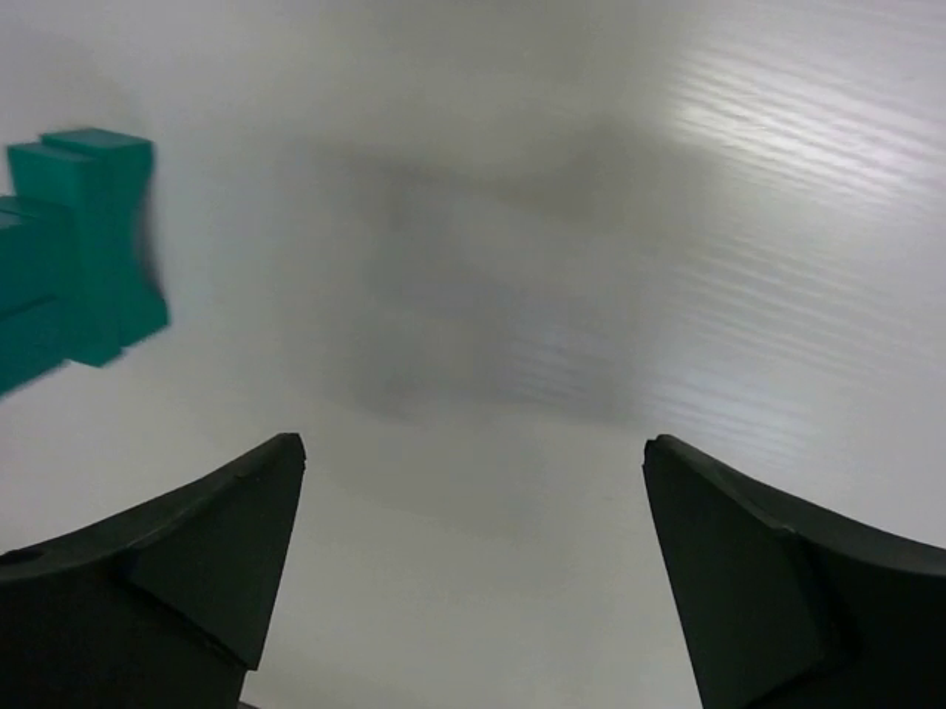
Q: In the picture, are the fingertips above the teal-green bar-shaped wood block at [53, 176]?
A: no
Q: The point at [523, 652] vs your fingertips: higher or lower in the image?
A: lower
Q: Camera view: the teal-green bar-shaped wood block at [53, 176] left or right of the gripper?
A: left
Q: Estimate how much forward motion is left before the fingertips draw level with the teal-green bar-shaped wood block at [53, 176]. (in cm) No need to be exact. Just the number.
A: 8
